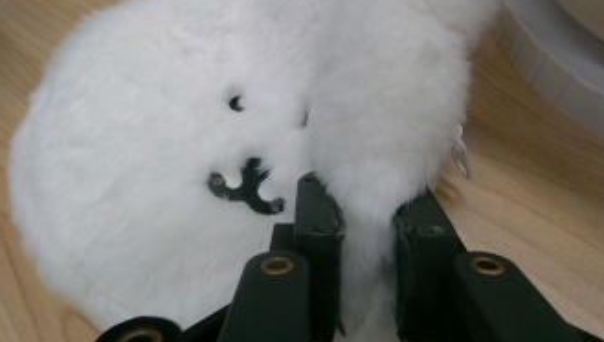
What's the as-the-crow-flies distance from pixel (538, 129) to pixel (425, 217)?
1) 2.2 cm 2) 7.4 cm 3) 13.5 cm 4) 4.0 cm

2) 7.4 cm

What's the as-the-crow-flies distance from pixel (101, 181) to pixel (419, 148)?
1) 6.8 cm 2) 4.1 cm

1) 6.8 cm

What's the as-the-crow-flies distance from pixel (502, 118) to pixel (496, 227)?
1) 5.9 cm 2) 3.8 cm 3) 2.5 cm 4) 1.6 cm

2) 3.8 cm

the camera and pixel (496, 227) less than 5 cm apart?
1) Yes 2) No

2) No

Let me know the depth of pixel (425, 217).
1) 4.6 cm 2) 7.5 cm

2) 7.5 cm

